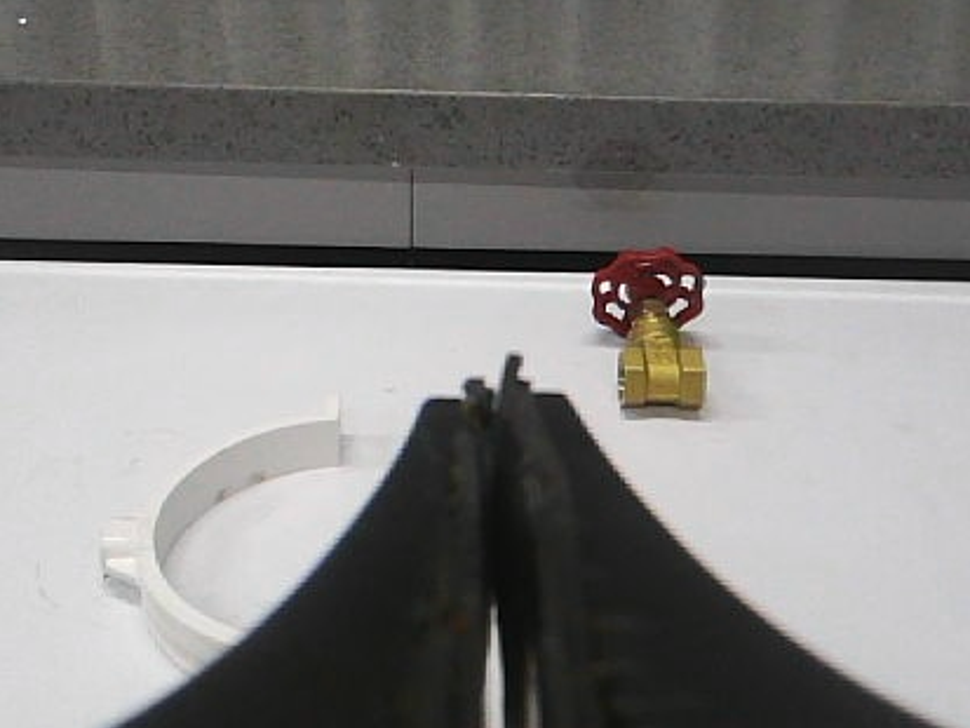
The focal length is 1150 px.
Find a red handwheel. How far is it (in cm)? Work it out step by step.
Position in the image: (640, 275)
Opposite edges: (593, 297), (703, 284)
Size in pixels = sqrt((703 - 593)^2 + (297 - 284)^2) = 111 px
Real size ≈ 5.0 cm
Depth = focal length * real size / size in pixels = 1150 * 5.0 / 111 = 51.8 cm
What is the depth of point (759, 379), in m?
0.51
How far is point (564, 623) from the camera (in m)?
0.08
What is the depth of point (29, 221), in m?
0.61
